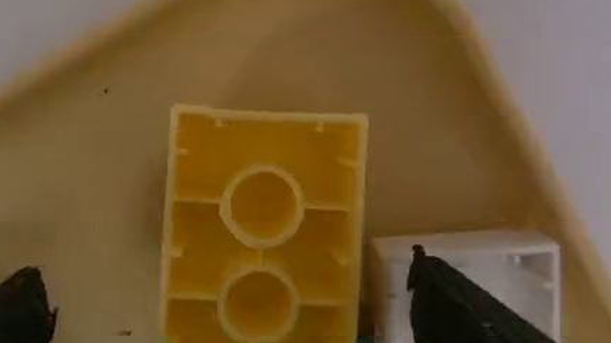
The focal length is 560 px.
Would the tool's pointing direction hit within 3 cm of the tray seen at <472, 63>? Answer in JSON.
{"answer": false}

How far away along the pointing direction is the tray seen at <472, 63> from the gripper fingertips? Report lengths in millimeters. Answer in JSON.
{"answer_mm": 33}

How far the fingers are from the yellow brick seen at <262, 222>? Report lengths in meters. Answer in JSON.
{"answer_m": 0.014}

